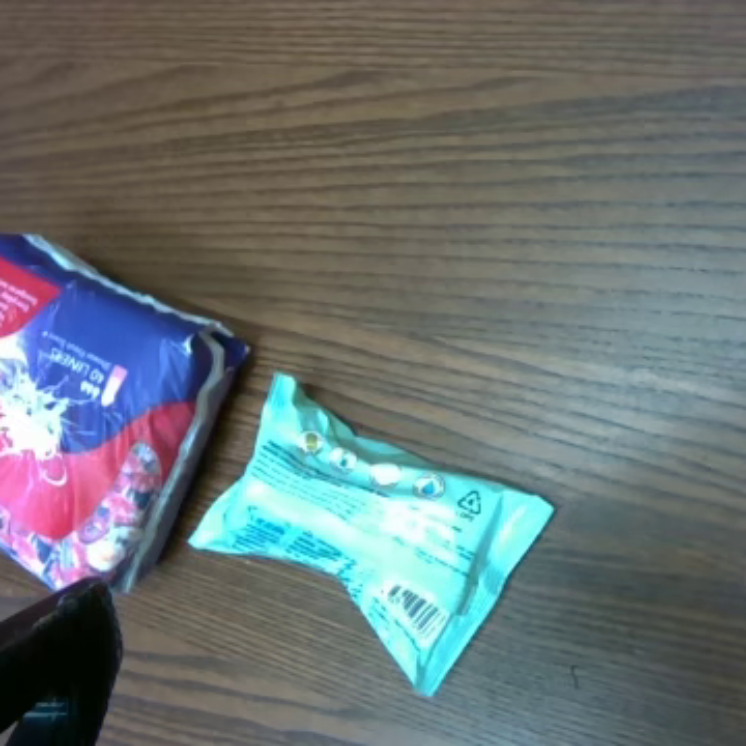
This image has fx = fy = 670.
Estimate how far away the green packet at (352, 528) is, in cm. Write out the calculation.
True size ~ 11.6 cm
Edges: (245, 473), (494, 602)
Size in pixels = sqrt((494 - 245)**2 + (602 - 473)**2) = 280 px
Distance from the camera = focal length * true size / size in pixels = 670 * 11.6 / 280 = 27.8 cm
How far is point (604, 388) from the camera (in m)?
0.27
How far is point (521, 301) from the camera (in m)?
0.28
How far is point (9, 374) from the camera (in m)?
0.28
